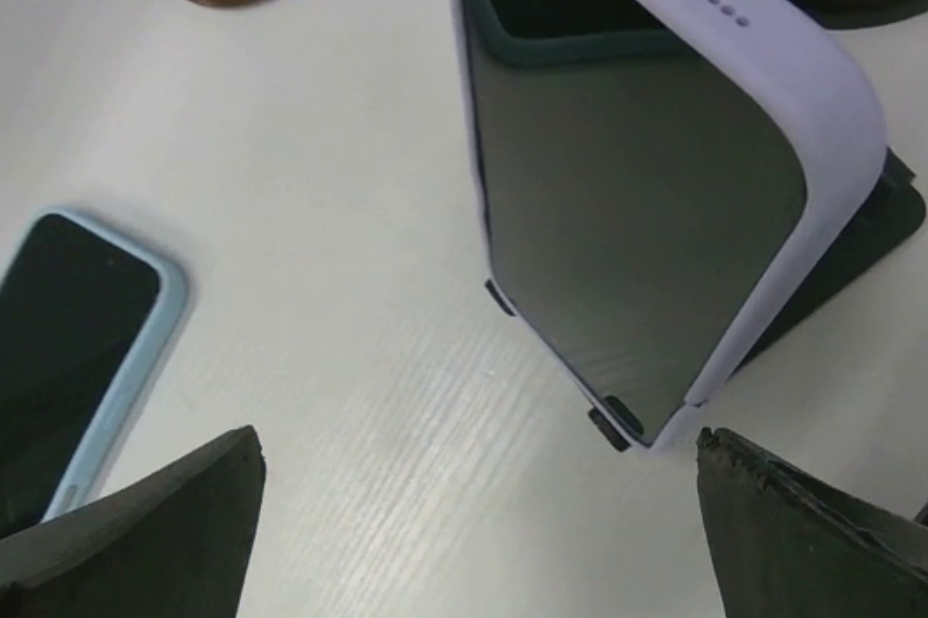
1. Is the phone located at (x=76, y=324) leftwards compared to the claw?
yes
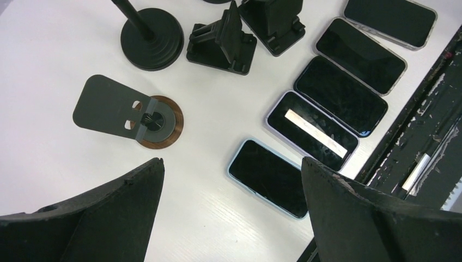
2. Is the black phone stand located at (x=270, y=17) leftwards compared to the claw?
no
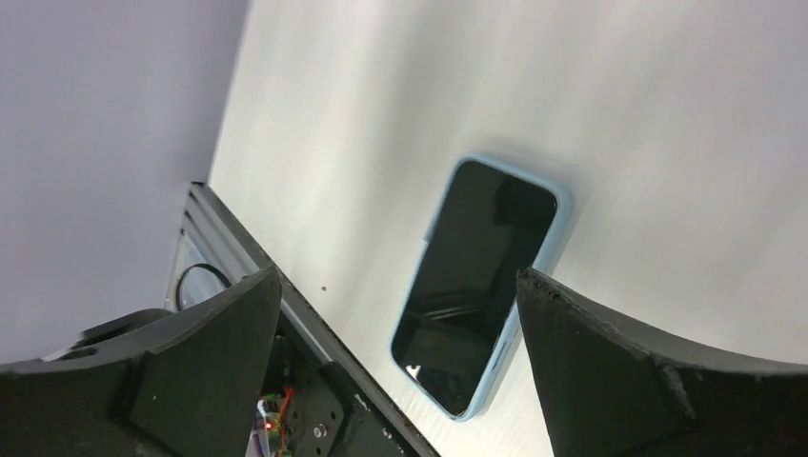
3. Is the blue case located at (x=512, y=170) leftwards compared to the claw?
no
